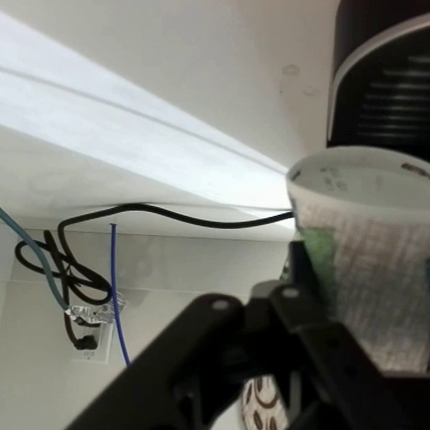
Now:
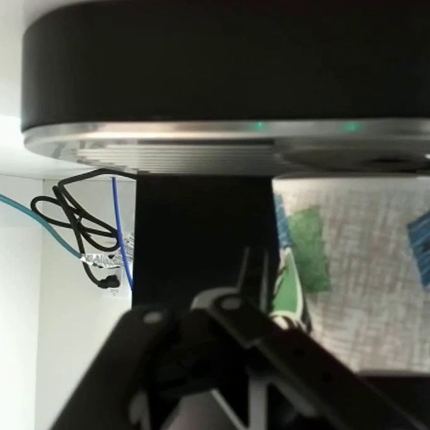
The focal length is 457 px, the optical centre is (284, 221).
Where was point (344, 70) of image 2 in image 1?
out of view
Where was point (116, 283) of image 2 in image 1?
[93, 345]
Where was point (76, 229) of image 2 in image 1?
[64, 278]
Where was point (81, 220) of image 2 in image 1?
[69, 268]
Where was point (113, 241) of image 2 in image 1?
[103, 294]
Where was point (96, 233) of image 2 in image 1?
[85, 284]
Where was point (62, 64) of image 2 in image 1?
out of view
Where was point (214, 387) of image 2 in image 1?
on the gripper
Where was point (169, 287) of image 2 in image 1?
hidden
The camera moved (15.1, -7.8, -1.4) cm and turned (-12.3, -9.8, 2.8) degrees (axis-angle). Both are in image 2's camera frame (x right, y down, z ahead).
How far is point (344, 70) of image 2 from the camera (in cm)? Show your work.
Match in image 1: out of view, so can't triangulate
Depth by eye ≈ 11.6 cm
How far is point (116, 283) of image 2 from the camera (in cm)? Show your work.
Match in image 1: (93, 345)
Lens distortion: small
With the camera's turn undone = (93, 345) rotated by (12.3, 9.8, -2.8) degrees = (188, 247)
Parallax in x = 188 - 116 = 72 px
Pixels from centre = 188 - 284 = -96 px
Depth = (focal length × move right - pixels from centre × move ahead) / parallax = (457 × 15.1 - (-96) × (-1.4)) / 72 = (6900.7 - 134.4) / 72 = 6766.3 / 72 = 94.0 cm
